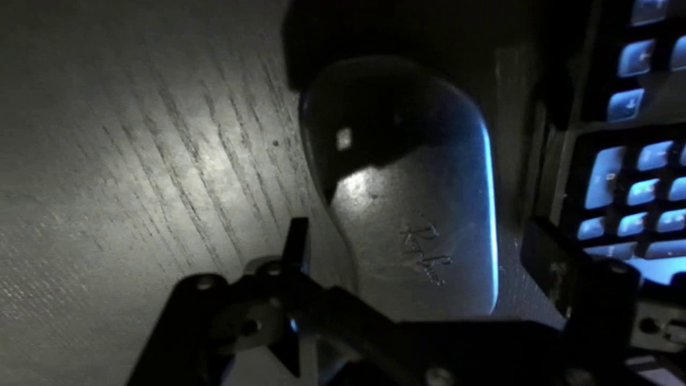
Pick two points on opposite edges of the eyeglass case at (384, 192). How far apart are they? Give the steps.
True span ≈ 7.4 cm
Edges: (324, 203), (492, 175)
Span in pixels = √((492 - 324)² + (203 - 175)²) = 170 px
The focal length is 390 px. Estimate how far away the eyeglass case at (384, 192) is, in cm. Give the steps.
Distance from the camera = focal length × true span / span in pixels = 390 × 7.4 / 170 = 17.0 cm
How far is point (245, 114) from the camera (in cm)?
17.9
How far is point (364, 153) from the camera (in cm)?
16.1
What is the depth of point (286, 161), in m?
0.193
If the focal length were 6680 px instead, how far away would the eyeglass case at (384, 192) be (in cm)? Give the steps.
Distance from the camera = focal length × true span / span in pixels = 6680 × 7.4 / 170 = 290.8 cm
